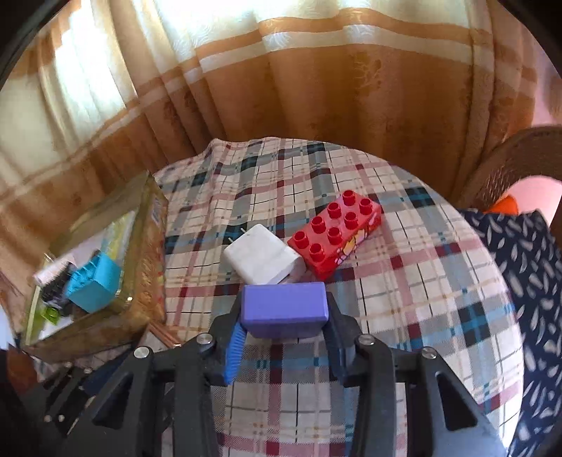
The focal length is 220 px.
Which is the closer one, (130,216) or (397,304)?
(397,304)

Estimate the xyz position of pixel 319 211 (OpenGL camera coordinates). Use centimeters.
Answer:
(2.9, 2.6, -17.5)

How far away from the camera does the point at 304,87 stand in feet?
1.016

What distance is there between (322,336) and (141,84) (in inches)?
25.64

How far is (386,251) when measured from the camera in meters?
0.134

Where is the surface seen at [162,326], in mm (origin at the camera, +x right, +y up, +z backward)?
(-89, -61, -131)

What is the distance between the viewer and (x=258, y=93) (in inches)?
14.86

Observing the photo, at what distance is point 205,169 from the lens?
0.270 metres

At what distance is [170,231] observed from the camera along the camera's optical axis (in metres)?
0.218

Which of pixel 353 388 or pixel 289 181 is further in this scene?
pixel 289 181

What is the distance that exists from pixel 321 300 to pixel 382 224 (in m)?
0.087

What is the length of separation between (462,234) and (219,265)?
0.629ft

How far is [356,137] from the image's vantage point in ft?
1.163

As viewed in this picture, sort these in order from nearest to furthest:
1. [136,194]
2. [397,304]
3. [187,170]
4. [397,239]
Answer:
[397,304] → [397,239] → [136,194] → [187,170]

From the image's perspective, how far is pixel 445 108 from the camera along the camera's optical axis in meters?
0.229

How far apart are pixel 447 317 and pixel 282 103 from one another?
16.09 inches

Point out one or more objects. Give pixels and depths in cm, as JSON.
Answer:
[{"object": "purple block", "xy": [285, 307], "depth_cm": 9.3}, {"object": "white charger", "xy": [262, 260], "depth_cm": 13.6}, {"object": "checked tablecloth", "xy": [404, 292], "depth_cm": 11.3}]

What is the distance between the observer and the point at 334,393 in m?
0.092
